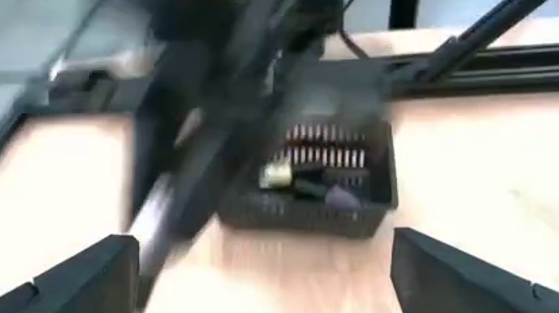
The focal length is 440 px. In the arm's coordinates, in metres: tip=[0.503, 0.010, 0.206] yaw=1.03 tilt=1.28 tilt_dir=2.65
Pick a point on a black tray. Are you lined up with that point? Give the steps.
Black tray: pixel (317, 208)
Spot straight below the gripper: below the picture
Error right in the picture ≈ 0.040 m
Error up in the picture ≈ 0.173 m
Picture right, in the arm's axes = (cos(yaw), sin(yaw)) = (cos(1.03), sin(1.03)) = (0.515, 0.857)
Picture up, in the arm's axes = (-sin(yaw), cos(yaw)) = (-0.857, 0.515)
Move = error right × picture right + error up × picture up = 0.040 × (0.515, 0.857) + 0.173 × (-0.857, 0.515) = (-0.128, 0.123) m
Goal = tip + move = (0.503, 0.010) + (-0.128, 0.123) = (0.375, 0.133) m
Distance to move = √((-0.128)² + 0.123²) = 0.178 m
Lined up (within 0.02 m)? 0.178 ≥ 0.02, so no
